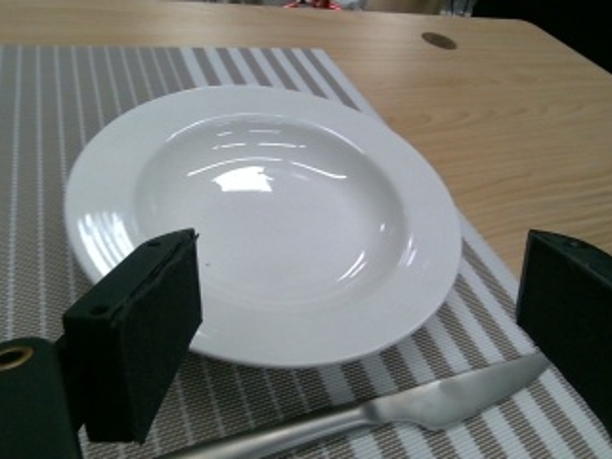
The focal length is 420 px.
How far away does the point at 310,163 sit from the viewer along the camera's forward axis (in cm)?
28.9

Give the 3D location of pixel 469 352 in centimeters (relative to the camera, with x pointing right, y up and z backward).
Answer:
(8.9, -6.7, -22.1)

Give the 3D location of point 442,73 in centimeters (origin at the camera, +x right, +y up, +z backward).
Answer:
(15.6, 17.8, -46.6)

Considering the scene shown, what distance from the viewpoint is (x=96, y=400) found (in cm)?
6.8

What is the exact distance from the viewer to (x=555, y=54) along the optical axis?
23.02 inches

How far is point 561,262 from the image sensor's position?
8.3 centimetres

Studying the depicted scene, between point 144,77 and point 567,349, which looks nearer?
point 567,349

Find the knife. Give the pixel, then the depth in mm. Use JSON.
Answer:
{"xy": [435, 402], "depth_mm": 190}

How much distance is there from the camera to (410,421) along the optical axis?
18.6 cm

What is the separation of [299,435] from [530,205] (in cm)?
25.8

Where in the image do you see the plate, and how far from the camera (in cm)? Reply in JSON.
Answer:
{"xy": [262, 209], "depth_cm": 25.9}

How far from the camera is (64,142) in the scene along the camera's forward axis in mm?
279

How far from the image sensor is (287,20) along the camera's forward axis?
1.610 feet

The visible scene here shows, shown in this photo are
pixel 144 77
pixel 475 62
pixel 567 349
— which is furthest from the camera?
pixel 475 62

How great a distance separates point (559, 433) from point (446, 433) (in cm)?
6.0

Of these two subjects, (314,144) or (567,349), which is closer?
(567,349)

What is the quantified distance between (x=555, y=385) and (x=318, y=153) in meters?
0.198

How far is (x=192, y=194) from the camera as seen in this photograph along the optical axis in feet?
0.827

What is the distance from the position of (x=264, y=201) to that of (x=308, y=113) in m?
0.076
